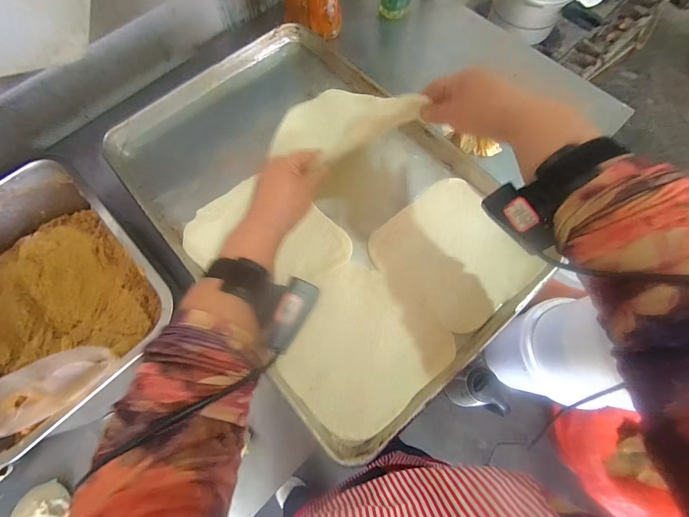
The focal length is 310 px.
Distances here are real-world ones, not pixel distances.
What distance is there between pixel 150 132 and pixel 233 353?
466mm

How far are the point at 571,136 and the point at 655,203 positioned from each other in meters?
0.078

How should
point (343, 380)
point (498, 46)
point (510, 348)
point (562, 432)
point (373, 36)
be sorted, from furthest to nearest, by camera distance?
point (510, 348), point (562, 432), point (373, 36), point (498, 46), point (343, 380)

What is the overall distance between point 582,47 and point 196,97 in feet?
5.631

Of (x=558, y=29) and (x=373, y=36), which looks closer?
(x=373, y=36)

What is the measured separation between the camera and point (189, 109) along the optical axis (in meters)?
0.546

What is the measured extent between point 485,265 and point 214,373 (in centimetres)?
35.7

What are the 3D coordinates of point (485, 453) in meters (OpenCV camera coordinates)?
(0.470, 0.650, 1.037)

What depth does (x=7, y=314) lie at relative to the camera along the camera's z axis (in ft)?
1.461

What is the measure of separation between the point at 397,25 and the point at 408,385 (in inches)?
32.28

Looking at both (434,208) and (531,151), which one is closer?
(531,151)

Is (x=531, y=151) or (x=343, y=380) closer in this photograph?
(x=531, y=151)

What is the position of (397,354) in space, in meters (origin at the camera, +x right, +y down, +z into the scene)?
(0.067, 0.121, 0.391)

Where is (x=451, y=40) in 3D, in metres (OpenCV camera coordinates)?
(0.261, -0.532, 0.761)

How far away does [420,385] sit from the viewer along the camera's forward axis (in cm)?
37.4

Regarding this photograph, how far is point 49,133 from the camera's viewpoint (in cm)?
65.4

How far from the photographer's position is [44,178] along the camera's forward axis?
0.475m

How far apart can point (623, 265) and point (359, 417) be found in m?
0.298

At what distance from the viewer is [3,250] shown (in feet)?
1.641

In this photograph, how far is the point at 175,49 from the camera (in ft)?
2.361

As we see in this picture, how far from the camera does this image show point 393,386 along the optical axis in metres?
0.378

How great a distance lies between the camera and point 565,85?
2.142 feet

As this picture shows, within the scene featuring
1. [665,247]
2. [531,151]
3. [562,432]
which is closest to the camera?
[665,247]
